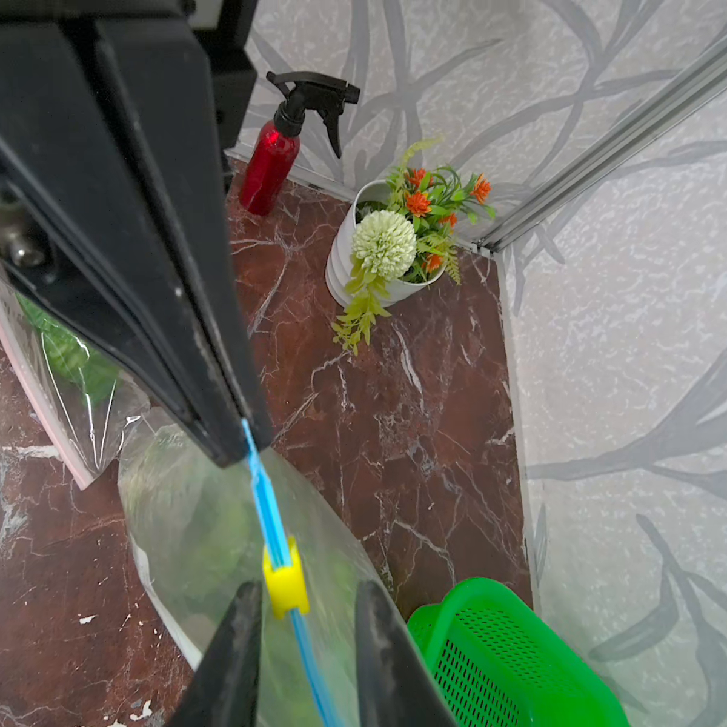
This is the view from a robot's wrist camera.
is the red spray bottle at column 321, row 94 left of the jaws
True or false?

false

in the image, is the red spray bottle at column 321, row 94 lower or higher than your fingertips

higher

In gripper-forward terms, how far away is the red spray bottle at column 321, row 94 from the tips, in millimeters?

411

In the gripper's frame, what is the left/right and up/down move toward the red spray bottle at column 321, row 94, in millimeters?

right by 11, up by 132

